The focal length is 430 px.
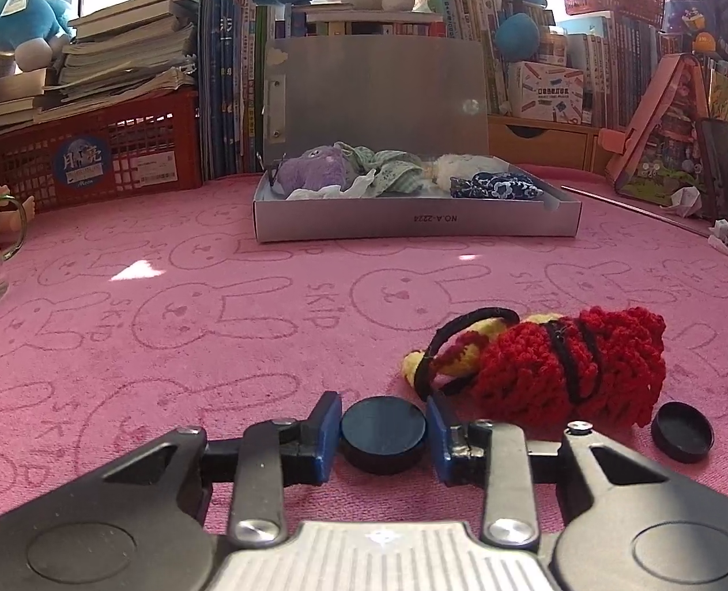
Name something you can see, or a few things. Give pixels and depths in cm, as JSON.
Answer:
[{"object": "open grey box", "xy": [414, 223], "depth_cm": 35.8}, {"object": "black round disc", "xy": [383, 430], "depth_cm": 14.1}]

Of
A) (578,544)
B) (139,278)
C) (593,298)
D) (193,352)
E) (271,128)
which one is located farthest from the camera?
(271,128)

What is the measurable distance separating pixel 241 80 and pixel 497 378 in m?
0.550

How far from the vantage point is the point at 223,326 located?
0.239 meters

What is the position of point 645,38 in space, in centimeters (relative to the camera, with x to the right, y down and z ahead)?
(53.0, -49.7, 58.3)

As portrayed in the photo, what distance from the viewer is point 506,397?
15.4 cm

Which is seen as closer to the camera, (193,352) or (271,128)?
(193,352)

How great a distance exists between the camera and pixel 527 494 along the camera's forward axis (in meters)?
0.069

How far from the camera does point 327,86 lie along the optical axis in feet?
1.808

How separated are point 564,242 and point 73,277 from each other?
17.23 inches

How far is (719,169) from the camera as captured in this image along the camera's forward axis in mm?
427

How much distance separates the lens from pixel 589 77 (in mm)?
595

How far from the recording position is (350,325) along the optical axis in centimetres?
24.1

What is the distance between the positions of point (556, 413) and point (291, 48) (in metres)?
0.580

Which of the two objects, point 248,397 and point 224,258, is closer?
point 248,397

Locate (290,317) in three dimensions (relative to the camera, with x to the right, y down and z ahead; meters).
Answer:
(-0.042, 0.013, 0.248)

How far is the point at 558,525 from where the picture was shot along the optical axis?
0.122m

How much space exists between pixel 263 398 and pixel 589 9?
83.7 centimetres
